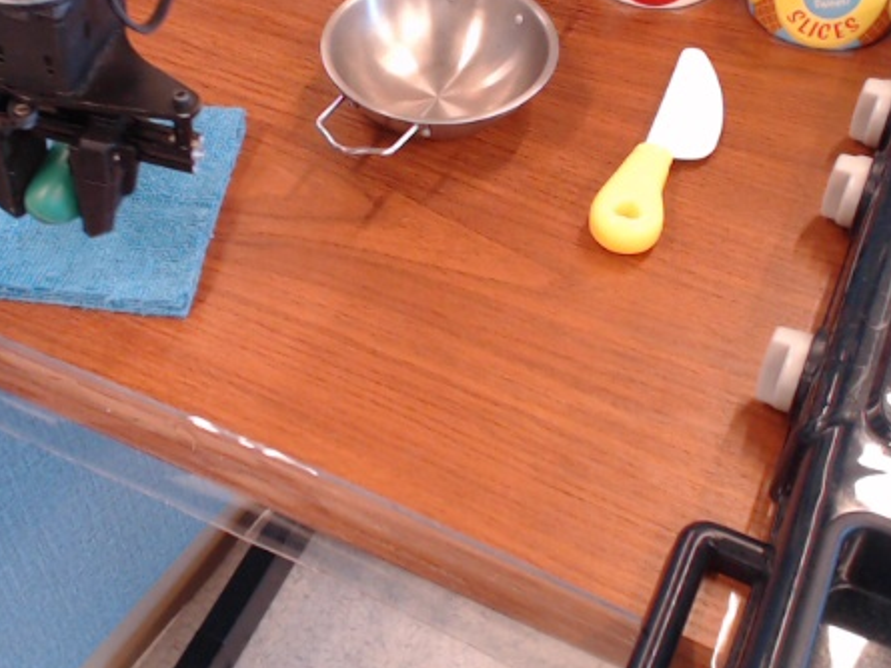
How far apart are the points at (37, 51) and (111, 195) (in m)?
0.061
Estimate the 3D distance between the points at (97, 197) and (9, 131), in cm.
3.6
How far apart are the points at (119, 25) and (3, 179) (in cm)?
6.7
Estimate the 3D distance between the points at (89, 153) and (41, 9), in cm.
6.1
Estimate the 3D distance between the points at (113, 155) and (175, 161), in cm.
2.0
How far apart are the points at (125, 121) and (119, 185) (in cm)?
2.4
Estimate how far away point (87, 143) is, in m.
0.396
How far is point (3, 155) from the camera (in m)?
0.412
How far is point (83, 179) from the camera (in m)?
0.408
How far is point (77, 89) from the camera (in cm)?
38.7
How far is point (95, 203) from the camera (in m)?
0.417
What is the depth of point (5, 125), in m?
0.408
